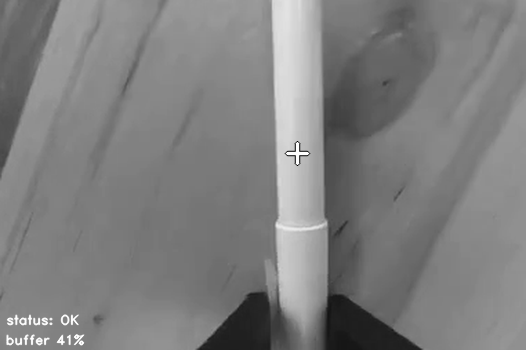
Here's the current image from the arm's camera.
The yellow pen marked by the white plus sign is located 4.2 centimeters from the end effector's fingertips.
